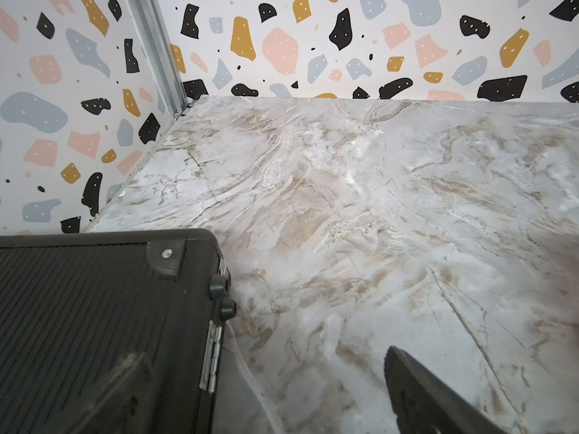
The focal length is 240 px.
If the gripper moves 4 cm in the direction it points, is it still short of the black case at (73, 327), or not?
nope
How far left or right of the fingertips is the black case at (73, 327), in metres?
0.098 m to the left
